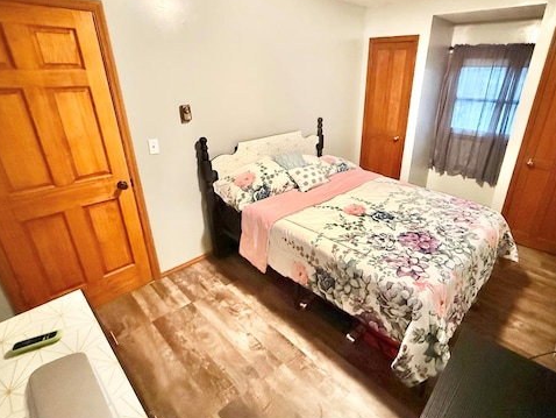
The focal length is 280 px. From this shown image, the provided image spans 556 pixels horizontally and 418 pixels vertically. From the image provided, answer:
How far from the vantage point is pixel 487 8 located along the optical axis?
223 centimetres

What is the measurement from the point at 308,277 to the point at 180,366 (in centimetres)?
92

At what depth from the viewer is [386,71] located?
3.14 m

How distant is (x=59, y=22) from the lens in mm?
1680

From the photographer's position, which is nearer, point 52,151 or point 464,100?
point 52,151

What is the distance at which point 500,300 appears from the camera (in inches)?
78.8

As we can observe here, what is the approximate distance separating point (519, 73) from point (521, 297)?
2.21 metres

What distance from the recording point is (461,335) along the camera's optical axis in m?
1.05

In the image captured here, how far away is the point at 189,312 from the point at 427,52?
134 inches

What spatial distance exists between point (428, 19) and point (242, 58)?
202cm

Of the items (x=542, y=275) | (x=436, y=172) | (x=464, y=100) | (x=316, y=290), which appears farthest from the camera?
(x=436, y=172)

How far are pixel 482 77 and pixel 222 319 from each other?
3544 mm

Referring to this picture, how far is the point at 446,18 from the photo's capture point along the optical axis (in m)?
2.62

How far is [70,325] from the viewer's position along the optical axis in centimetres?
134

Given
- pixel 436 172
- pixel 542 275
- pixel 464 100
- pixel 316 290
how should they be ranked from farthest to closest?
pixel 436 172
pixel 464 100
pixel 542 275
pixel 316 290

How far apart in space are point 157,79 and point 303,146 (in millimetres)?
1558

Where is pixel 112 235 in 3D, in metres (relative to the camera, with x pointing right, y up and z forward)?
(-1.20, -0.18, 2.25)

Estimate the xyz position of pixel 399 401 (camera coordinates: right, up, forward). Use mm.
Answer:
(679, -1041, 1498)

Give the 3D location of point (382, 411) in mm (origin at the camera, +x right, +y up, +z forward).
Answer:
(565, -1062, 1464)

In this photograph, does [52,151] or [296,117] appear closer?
[52,151]

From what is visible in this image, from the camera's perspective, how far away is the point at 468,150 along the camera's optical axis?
3066 millimetres

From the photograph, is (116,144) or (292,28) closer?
(116,144)

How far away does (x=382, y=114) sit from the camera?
336cm
